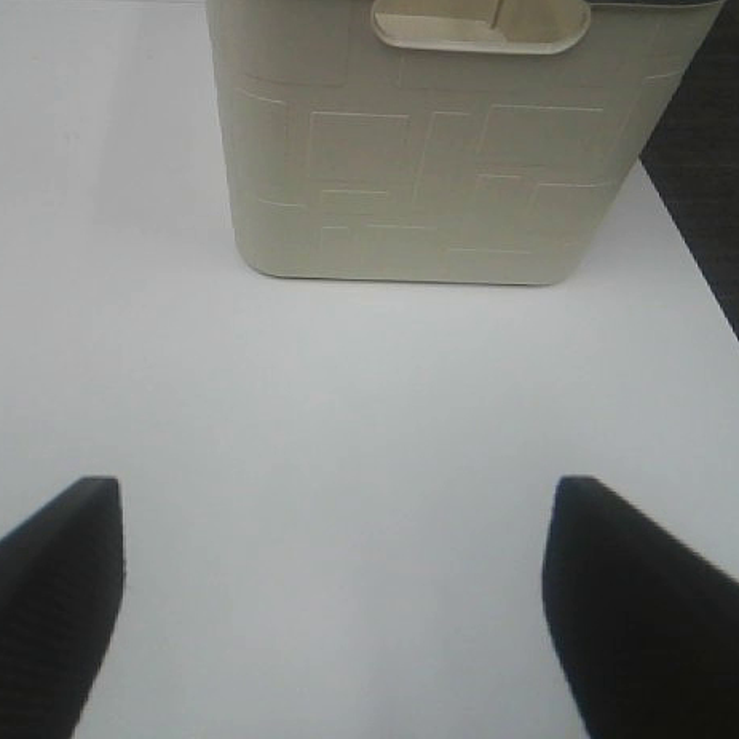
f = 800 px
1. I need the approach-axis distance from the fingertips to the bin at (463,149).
245 millimeters from the fingertips.
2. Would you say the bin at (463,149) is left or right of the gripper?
Hmm, right.
